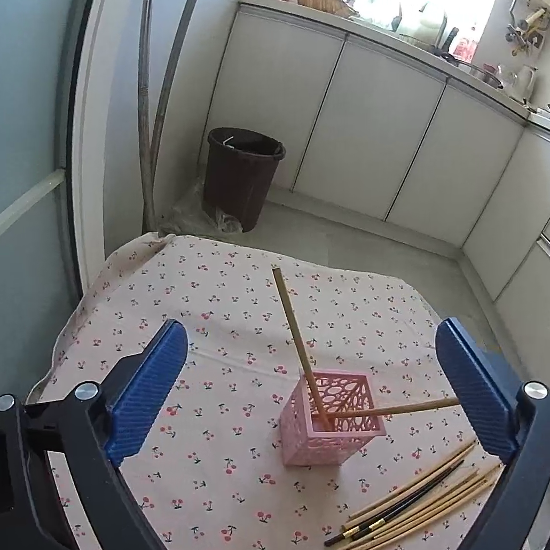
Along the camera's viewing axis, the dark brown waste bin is 0.94 meters out.
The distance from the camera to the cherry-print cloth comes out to 0.25 meters.
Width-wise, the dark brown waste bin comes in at 0.21 meters.
